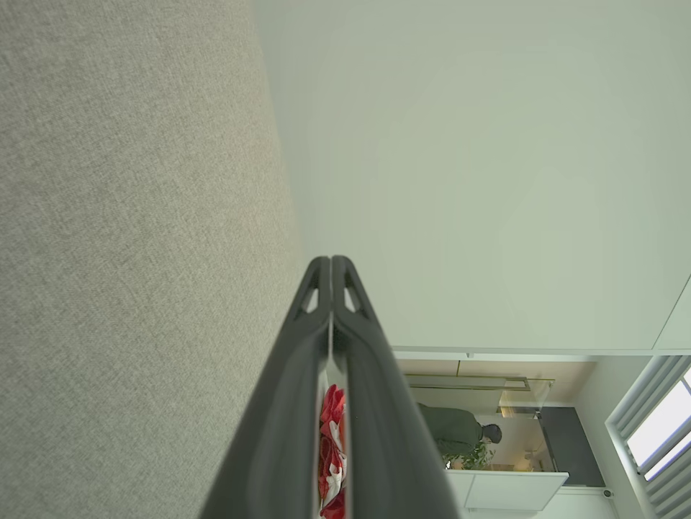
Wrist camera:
- Give me the range from the camera to the spot at pixel (98, 333). Use cm. Tell me briefly.
- Maybe 14.2cm.
- Estimate, in the real 3D scene, the distance from the spot at pixel (250, 236) to the spot at pixel (181, 86). Use cm. Tell me briefly.
- Straight line: 12.9cm.
- How far is the spot at pixel (98, 333) away from the spot at pixel (254, 168)? Use cm. Tell me briefly.
- 18.9cm or so.
- How far apart are the spot at pixel (99, 112) and the spot at pixel (82, 195) in real space, point to point? Use cm. Tell me briefly.
- Around 3.6cm, point to point.
- How far away does the spot at pixel (254, 168) sit from the point where this was shot? Use cm. Tell me briefly.
- The spot at pixel (254, 168) sits about 29.4cm away.
- What's the camera's distance to the spot at pixel (181, 86)? Use cm. Tell me briefly.
- Somewhere near 18.7cm.
- Which of these two is further from the camera: the spot at pixel (143, 85), the spot at pixel (250, 236)? Tell me briefly.
- The spot at pixel (250, 236) is further away.
